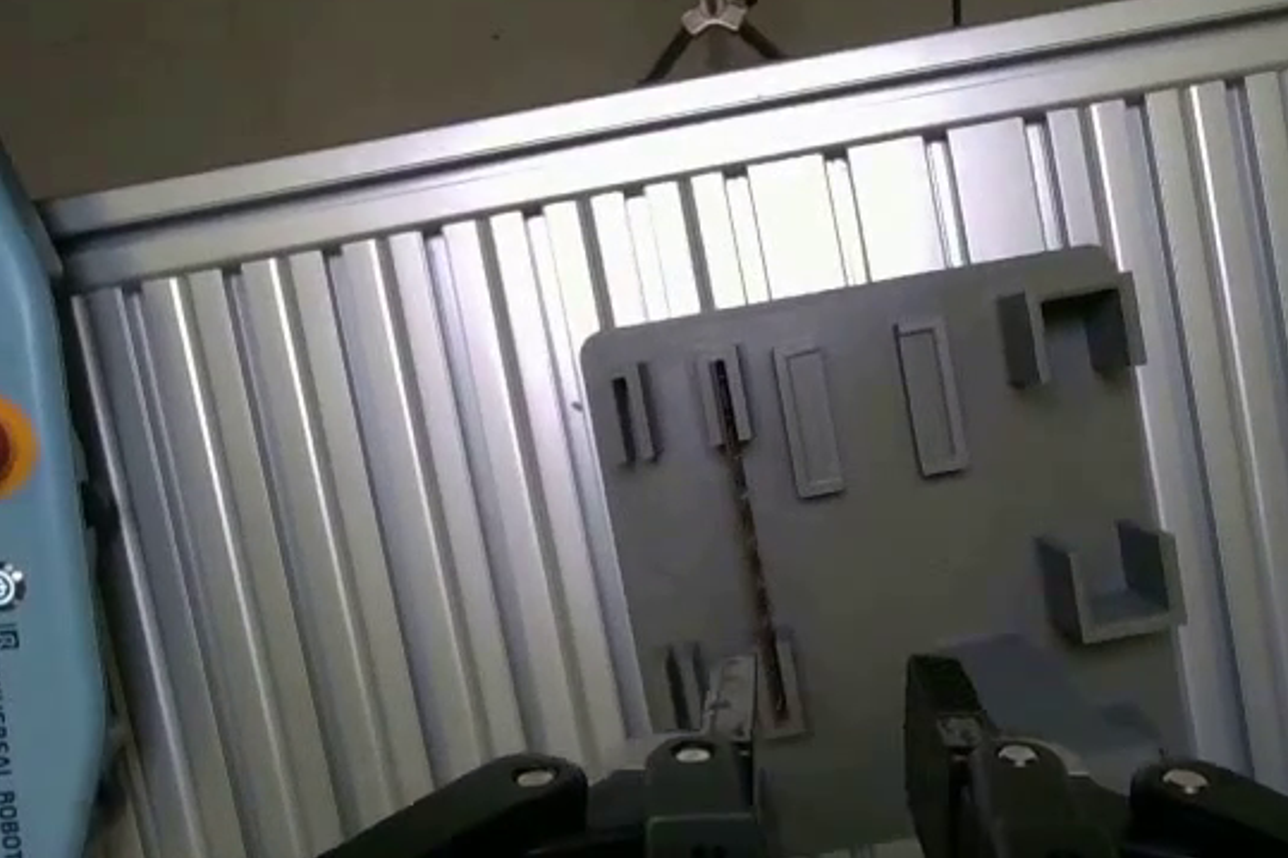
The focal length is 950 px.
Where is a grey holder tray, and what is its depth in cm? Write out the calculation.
Location: (940, 440)
Endpoints: (630, 606), (1150, 513)
Span in pixels = √((1150 − 630)² + (606 − 513)²) = 528 px
True span ≈ 20.4 cm
Depth = focal length × true span ÷ span in pixels = 950 × 20.4 ÷ 528 = 36.7 cm
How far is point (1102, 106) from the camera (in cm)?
36.4
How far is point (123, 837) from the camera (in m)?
0.373
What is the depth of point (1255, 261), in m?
0.372
